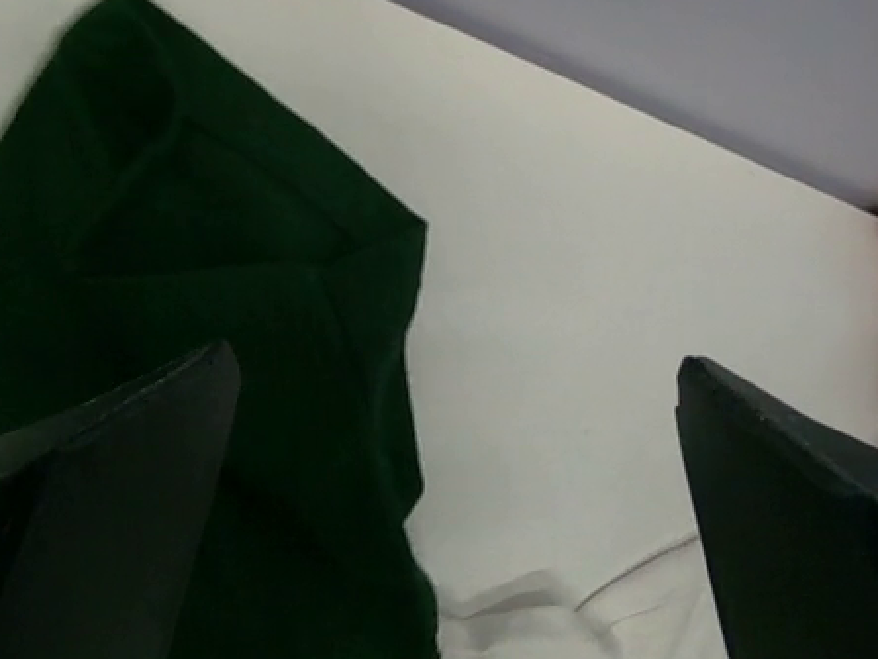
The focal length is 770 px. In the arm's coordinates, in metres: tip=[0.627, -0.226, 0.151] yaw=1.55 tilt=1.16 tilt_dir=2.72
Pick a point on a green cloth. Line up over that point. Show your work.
Green cloth: pixel (155, 212)
Where the gripper would land: (202, 366)
Error right in the image: about -0.021 m
Error up in the image: about 0.046 m
Image right, in the arm's axes = (cos(yaw), sin(yaw)) = (cos(1.55), sin(1.55)) = (0.021, 1.000)
Image up, in the arm's axes = (-sin(yaw), cos(yaw)) = (-1.000, 0.021)
Move = error right * image right + error up * image up = -0.021 * (0.021, 1.000) + 0.046 * (-1.000, 0.021) = (-0.046, -0.020) m
New position = tip + move = (0.627, -0.226) + (-0.046, -0.020) = (0.581, -0.246) m
Distance to move = sqrt((-0.046)^2 + (-0.020)^2) = 0.050 m
Lined up before moving (within 0.02 m)? 0.050 >= 0.02, so no
